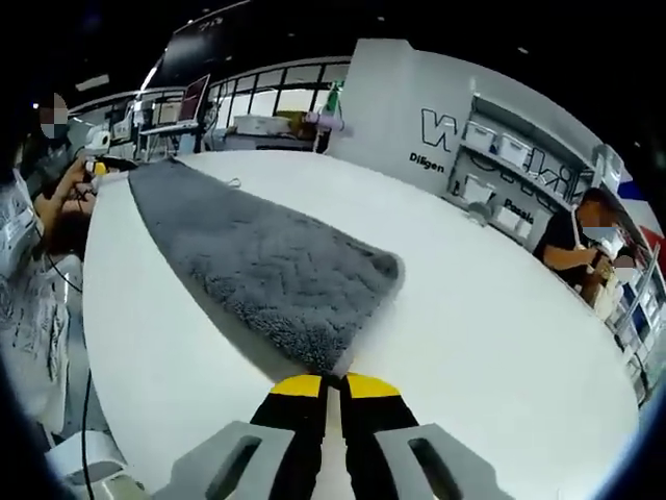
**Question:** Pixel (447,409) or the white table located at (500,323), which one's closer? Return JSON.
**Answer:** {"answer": "pixel (447,409)"}

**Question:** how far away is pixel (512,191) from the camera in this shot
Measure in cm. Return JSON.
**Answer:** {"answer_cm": 178.2}

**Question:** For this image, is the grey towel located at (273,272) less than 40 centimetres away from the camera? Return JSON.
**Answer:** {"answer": true}

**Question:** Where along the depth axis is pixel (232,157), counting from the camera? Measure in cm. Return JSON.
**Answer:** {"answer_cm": 65.2}

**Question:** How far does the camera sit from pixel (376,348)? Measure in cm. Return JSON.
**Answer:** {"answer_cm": 15.1}

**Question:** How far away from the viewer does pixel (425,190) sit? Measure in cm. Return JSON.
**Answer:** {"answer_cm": 239.7}

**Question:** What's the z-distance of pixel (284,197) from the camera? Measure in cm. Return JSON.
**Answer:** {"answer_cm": 37.7}

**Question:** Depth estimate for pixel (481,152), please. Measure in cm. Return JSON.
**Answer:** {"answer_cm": 143.0}

